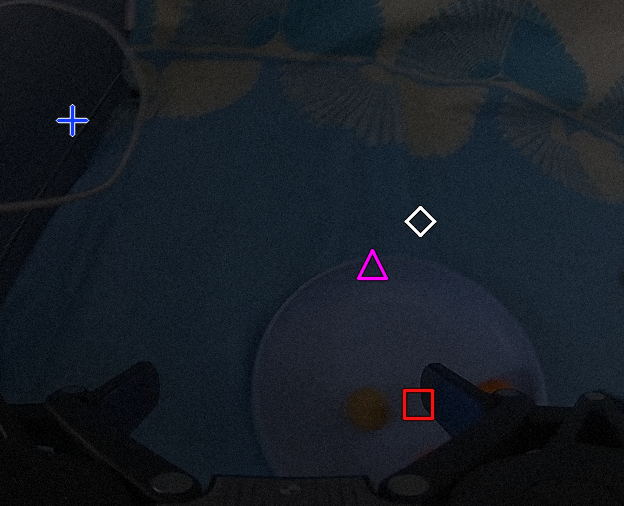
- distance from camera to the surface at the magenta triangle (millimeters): 276
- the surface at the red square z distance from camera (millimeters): 235
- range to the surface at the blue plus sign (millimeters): 302
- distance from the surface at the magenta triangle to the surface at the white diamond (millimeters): 87
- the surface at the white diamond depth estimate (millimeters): 337
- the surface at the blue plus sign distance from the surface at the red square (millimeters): 361
